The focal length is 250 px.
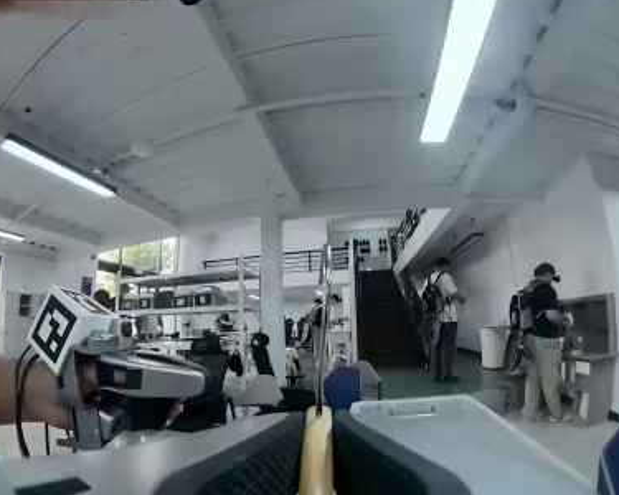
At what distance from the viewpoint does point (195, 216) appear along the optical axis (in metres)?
3.54

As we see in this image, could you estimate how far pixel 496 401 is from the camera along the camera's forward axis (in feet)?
6.94

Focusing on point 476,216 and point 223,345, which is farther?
point 476,216

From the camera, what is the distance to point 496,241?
383.3cm

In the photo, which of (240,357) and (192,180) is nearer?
(240,357)

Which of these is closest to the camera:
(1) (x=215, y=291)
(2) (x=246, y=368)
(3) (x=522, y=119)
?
(3) (x=522, y=119)

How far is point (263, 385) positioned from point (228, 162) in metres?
2.23

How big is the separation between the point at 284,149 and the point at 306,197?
91.5 centimetres

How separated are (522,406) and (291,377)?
112.25 inches

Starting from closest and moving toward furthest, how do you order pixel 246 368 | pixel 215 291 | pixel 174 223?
pixel 246 368, pixel 215 291, pixel 174 223

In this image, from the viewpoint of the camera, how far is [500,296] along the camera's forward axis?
362.0 cm

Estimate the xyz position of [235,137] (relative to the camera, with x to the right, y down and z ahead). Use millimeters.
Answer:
(-673, -1007, 2214)

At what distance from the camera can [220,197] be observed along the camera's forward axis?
3243 mm

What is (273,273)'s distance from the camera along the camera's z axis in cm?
303.3

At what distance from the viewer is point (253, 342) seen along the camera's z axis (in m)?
2.45

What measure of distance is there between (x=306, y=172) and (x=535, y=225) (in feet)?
10.41

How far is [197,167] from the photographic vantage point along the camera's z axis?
2583 millimetres

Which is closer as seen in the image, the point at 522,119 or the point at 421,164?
the point at 522,119

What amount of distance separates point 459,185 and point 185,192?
134.71 inches

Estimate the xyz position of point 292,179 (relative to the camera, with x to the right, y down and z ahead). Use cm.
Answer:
(-18.2, -75.0, 274.1)

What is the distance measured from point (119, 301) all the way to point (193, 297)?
1301mm

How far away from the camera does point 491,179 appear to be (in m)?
2.64

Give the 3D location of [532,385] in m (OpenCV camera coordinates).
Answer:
(2.289, 1.325, 1.735)
